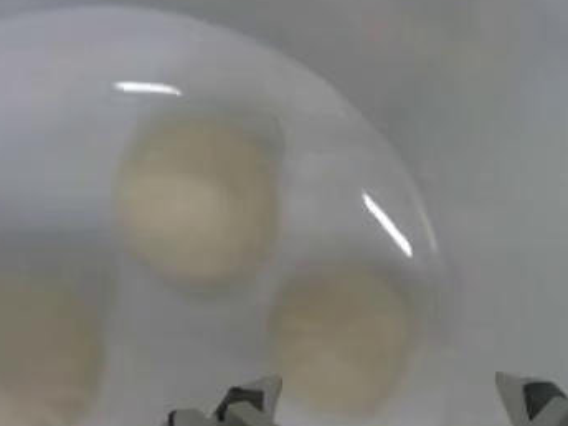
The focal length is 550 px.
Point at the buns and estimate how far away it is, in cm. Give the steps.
Pixel: (336, 336)
Edge pixels: (342, 263), (342, 416)
Apparent size = 416 - 263 = 153 px
True size ≈ 8.7 cm
Depth = focal length · true size / apparent size = 550 · 8.7 / 153 = 31.3 cm
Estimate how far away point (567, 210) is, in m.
0.417
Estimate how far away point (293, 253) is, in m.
0.301
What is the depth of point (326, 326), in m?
0.307
